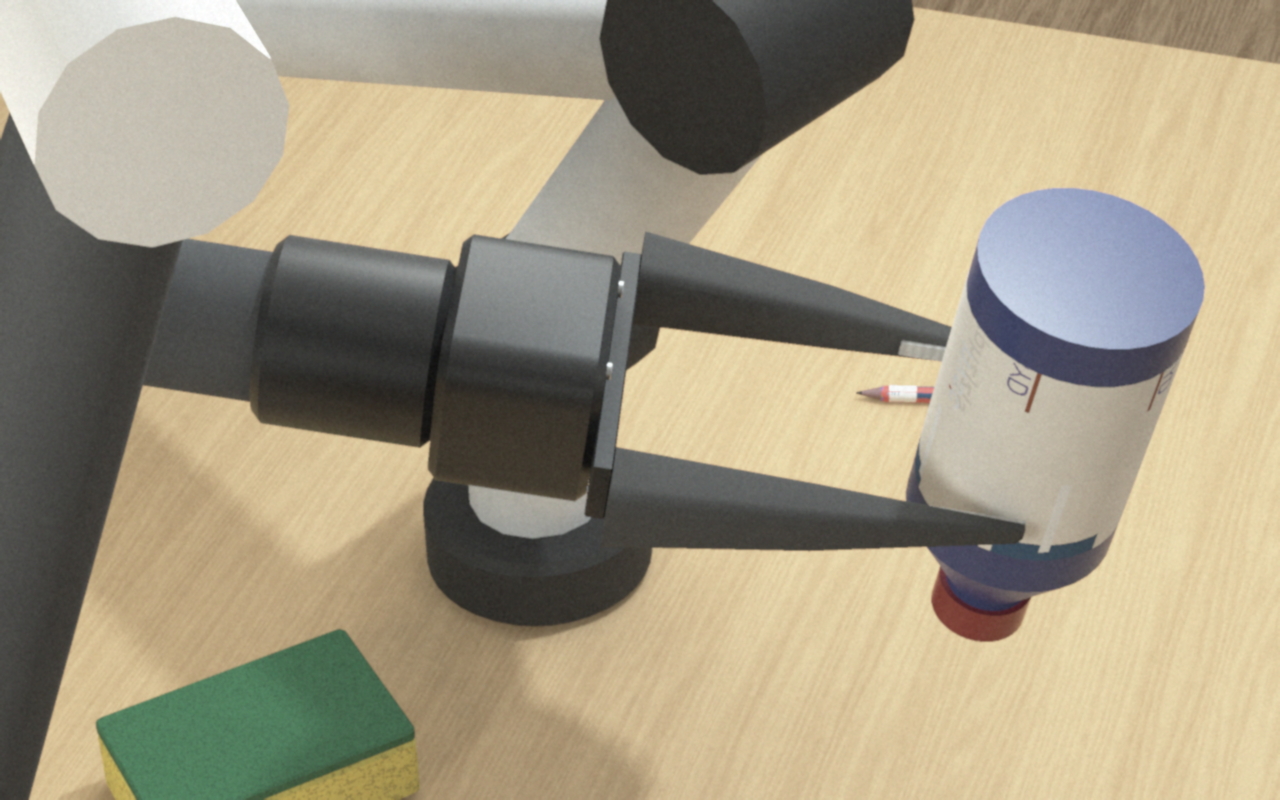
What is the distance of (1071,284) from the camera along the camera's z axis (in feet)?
2.552

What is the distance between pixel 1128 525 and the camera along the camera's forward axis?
123.1 cm

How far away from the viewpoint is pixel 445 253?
55.40 inches

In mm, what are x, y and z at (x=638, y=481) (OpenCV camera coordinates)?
(0, 23, 793)

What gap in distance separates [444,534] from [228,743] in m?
0.145

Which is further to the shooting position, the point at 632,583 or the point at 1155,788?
the point at 632,583

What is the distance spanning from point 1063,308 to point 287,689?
44.4 cm

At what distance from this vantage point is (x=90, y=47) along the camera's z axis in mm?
607

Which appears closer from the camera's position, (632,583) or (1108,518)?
(1108,518)

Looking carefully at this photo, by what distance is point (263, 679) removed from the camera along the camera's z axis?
111.2 centimetres

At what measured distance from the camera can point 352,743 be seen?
108.3cm

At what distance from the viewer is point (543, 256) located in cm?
82.6

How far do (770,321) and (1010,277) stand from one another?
102 mm

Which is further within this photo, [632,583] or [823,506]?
[632,583]

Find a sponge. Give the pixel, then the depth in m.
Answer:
(267, 733), 1.088 m

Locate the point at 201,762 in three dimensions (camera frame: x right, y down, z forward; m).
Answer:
(-0.167, 0.138, 1.076)

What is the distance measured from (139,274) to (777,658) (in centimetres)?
55.6

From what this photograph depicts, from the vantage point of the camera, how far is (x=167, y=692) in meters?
1.108
